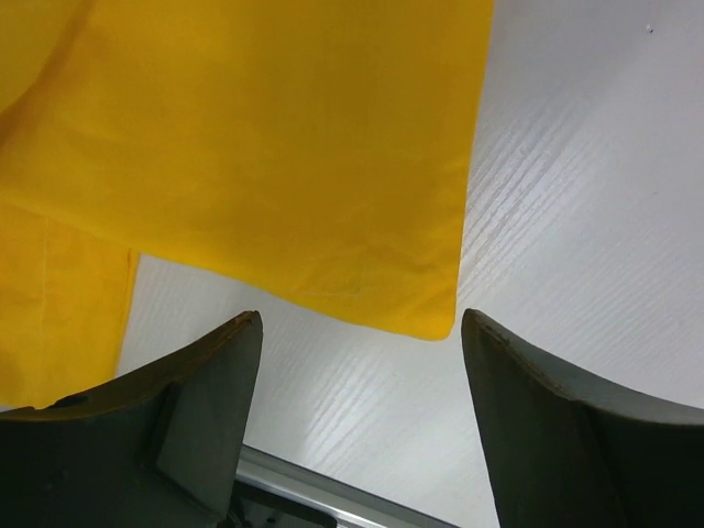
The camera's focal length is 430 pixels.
| the surface at (430, 245) distance from viewpoint | 20 cm |
| the surface at (259, 226) camera range | 19 cm |
| distance from camera to the surface at (580, 471) | 7 cm |
| depth offset the surface at (613, 369) relative to the surface at (642, 50) | 8 cm |
| farther item, the surface at (571, 252) vs the surface at (276, 499) | the surface at (276, 499) |
| true distance the surface at (430, 245) to the surface at (259, 226) | 8 cm |
| est. distance the surface at (580, 471) to the surface at (276, 499) | 30 cm |
